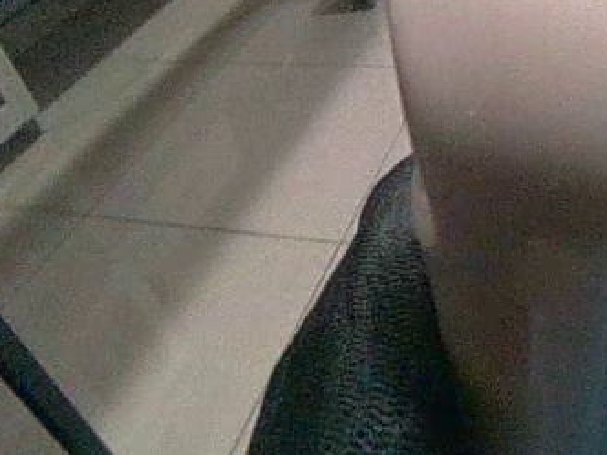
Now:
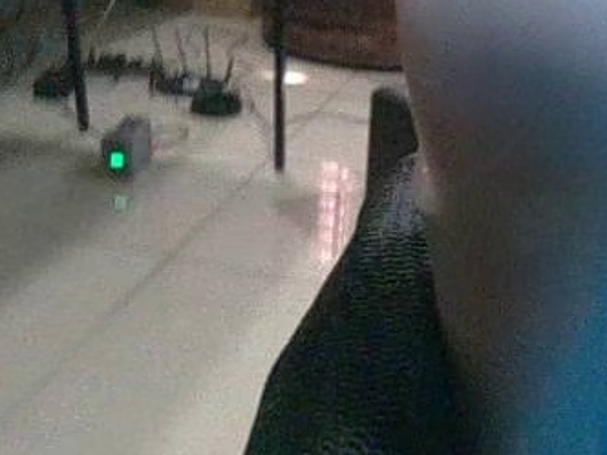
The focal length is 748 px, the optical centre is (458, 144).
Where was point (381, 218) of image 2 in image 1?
on the gripper
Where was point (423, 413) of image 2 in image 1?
on the gripper
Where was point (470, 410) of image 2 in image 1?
on the gripper
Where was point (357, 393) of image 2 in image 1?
on the gripper
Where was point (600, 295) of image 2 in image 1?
on the gripper
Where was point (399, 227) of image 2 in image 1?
on the gripper
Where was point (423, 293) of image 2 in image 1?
on the gripper
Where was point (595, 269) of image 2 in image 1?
on the gripper
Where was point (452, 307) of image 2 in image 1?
on the gripper
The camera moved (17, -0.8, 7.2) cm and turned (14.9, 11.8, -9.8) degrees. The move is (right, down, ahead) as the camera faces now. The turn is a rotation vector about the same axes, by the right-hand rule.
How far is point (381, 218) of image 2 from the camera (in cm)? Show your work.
Match in image 1: it moves with the camera, so can't triangulate
Estimated depth ≈ 7.0 cm
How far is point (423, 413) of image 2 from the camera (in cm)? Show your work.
Match in image 1: it moves with the camera, so can't triangulate
Estimated depth ≈ 5.9 cm
